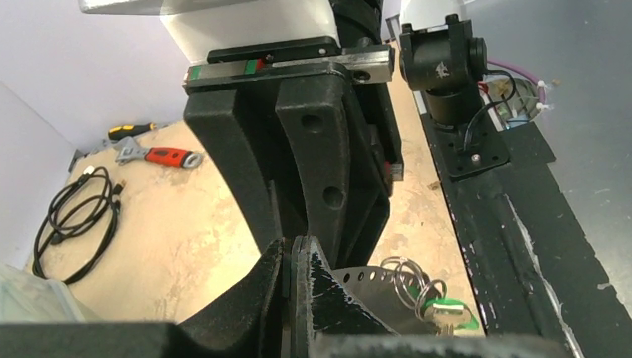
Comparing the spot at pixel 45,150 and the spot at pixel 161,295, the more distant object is the spot at pixel 45,150.
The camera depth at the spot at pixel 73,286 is 65.3 centimeters.
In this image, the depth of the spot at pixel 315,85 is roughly 13.6 centimeters.
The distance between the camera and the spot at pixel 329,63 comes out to 13.8 centimeters.
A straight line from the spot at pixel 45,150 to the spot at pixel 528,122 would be 89.7 centimeters long.
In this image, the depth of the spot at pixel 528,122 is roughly 50.3 centimeters.
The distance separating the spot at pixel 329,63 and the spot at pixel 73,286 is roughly 66.7 centimeters.
